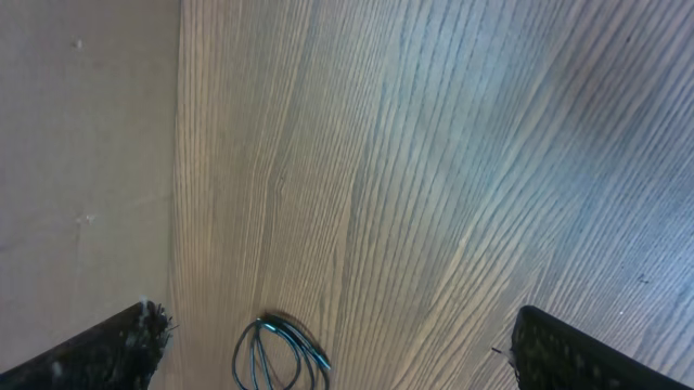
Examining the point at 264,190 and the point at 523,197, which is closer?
the point at 523,197

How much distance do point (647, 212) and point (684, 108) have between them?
0.078 metres

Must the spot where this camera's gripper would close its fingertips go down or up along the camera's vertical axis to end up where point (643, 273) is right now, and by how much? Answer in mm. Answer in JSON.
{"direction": "down", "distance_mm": 30}

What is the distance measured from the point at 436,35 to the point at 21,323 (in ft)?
1.725

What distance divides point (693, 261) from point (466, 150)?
18.8 centimetres

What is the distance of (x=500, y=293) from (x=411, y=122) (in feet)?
0.603

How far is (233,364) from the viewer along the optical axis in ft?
1.787

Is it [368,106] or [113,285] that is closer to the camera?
[368,106]

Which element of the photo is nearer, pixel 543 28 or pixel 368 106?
pixel 543 28

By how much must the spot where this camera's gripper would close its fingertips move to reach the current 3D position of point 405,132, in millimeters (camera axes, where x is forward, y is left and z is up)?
(234, -57, 92)

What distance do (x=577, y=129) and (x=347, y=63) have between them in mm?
202

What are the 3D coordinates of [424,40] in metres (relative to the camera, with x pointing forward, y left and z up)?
(0.299, -0.069, 0.131)

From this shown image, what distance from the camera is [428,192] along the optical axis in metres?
0.336

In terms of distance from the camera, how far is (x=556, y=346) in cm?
7.8

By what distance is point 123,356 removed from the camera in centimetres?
7.6

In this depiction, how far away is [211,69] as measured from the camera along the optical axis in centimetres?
39.9

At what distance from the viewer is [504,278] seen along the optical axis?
331 millimetres

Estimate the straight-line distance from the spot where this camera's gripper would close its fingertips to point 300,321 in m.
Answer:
0.389

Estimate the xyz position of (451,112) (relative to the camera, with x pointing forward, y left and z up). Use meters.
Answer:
(0.307, -0.094, 0.071)

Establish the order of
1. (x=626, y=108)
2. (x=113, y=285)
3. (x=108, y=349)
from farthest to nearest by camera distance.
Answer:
(x=113, y=285) → (x=626, y=108) → (x=108, y=349)

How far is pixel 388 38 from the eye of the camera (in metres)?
0.311

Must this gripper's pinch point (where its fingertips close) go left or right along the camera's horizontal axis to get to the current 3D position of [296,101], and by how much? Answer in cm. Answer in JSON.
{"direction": "left", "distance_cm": 4.9}

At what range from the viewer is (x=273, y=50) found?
359mm

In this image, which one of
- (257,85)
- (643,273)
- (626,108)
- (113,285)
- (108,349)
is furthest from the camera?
(113,285)

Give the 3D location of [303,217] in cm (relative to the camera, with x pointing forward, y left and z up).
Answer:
(40.6, 4.7, -2.7)

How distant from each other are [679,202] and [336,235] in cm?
29.4

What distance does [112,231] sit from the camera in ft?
1.427
